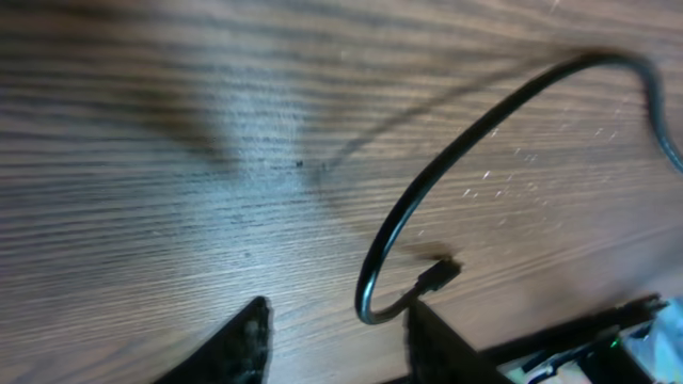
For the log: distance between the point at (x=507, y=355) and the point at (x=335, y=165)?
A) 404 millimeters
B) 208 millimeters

A) 404 millimeters

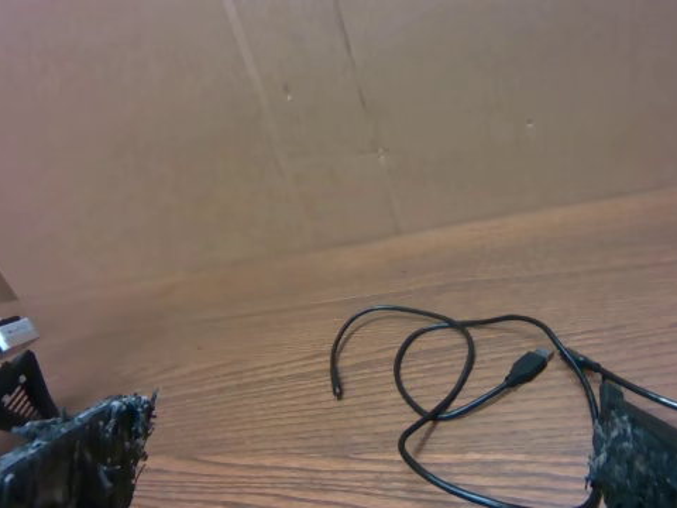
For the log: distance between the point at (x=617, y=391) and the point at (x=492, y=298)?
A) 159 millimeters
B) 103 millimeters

A) 159 millimeters

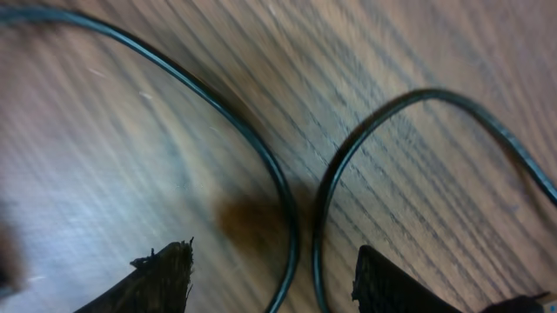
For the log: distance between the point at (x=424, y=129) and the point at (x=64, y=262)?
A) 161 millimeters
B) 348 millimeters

A) 161 millimeters

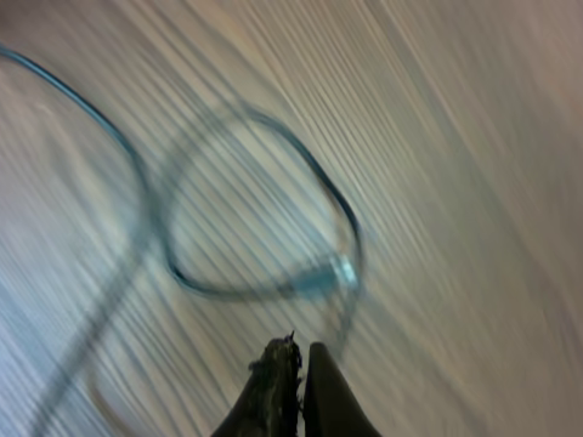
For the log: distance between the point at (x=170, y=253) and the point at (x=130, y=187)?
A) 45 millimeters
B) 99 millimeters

A) 45 millimeters

